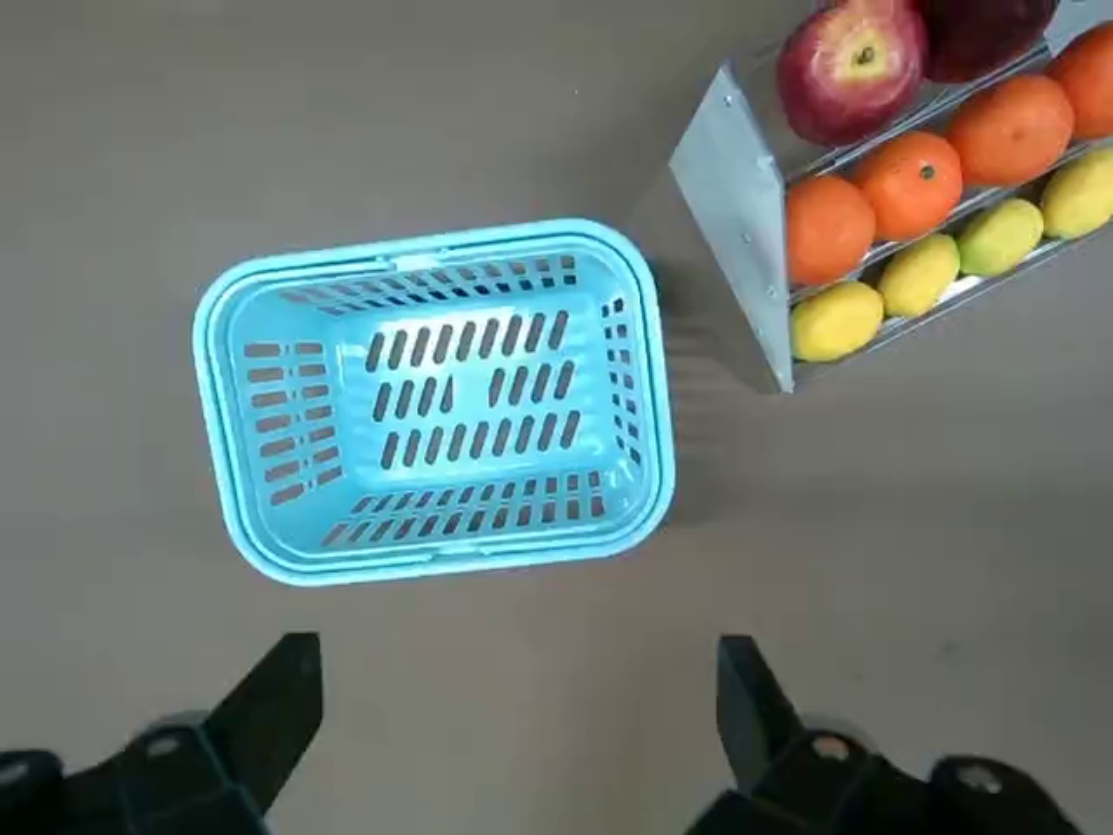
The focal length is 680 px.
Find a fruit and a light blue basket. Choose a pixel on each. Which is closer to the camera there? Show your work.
Fruit: at (853, 61), depth ≈ 36.0 cm
Light blue basket: at (439, 404), depth ≈ 64.4 cm
Depths: 36.0 < 64.4
Closer: fruit
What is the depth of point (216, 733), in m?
0.11
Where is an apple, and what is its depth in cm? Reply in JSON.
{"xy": [976, 35], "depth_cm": 36.7}
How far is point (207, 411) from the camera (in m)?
0.47
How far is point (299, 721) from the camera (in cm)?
13.1
